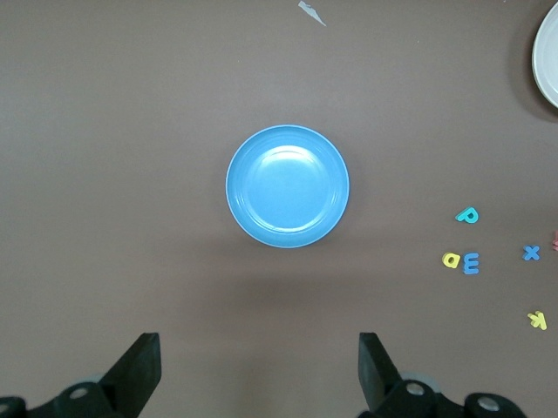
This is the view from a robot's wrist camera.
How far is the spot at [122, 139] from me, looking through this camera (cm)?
Close to 55.9 cm.

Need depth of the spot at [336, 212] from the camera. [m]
The camera is 0.549 m from the spot at [336, 212].

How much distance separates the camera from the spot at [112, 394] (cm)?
The depth is 11.2 cm.

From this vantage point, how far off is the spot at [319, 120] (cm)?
Roughly 54.7 cm from the viewpoint.

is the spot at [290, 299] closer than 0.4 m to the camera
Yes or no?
No.

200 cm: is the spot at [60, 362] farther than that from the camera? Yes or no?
No.

